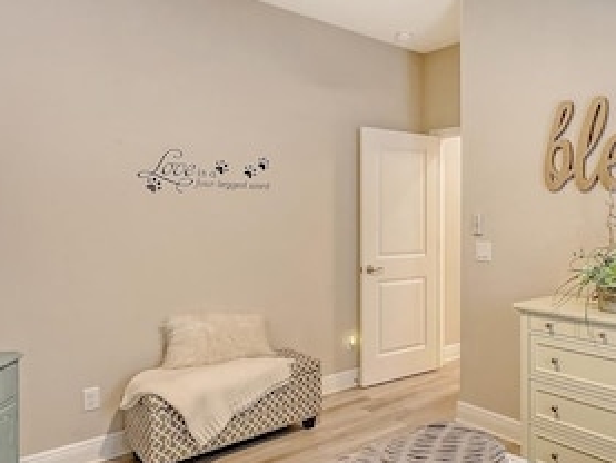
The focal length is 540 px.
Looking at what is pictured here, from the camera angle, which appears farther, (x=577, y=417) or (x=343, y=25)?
(x=343, y=25)

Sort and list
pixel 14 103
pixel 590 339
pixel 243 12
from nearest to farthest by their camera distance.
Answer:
pixel 590 339
pixel 14 103
pixel 243 12

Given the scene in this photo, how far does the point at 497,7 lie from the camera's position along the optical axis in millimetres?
3059

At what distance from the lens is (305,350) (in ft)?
13.1

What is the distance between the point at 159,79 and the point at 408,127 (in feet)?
6.56

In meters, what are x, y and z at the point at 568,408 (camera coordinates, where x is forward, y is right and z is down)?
(2.25, 1.19, 0.81)

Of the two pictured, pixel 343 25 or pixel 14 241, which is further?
pixel 343 25

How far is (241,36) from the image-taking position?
366cm

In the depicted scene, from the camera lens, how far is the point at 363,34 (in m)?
4.17

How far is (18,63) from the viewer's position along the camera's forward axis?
10.0ft

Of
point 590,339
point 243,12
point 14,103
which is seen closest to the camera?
point 590,339

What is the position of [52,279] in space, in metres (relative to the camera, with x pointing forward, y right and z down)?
(3.15, -1.25, 0.24)

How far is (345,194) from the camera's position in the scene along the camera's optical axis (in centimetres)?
413

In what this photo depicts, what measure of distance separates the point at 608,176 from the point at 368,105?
2.13 m

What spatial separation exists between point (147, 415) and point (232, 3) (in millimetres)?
2506

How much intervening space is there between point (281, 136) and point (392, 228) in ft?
3.67

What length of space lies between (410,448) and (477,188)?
2013 millimetres

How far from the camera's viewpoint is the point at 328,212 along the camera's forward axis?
13.3 ft

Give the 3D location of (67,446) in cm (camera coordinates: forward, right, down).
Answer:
(320, -120, 113)

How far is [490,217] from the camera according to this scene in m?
3.16

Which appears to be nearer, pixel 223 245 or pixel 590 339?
pixel 590 339

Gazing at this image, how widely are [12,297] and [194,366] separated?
3.18 feet

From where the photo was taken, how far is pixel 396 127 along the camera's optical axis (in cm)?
438
